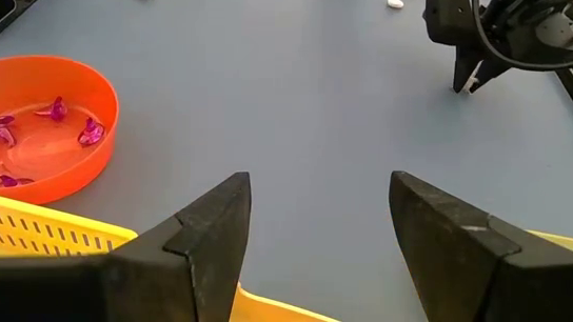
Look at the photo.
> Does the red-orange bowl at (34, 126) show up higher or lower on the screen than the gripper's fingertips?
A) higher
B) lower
A) higher
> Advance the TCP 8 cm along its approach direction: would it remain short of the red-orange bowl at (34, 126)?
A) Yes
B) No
A) Yes
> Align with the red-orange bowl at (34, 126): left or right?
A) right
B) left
B) left
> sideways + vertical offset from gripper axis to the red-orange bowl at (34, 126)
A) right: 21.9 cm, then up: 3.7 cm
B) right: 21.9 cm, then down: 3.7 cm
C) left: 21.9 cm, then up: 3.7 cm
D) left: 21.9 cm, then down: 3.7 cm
D) left: 21.9 cm, then down: 3.7 cm
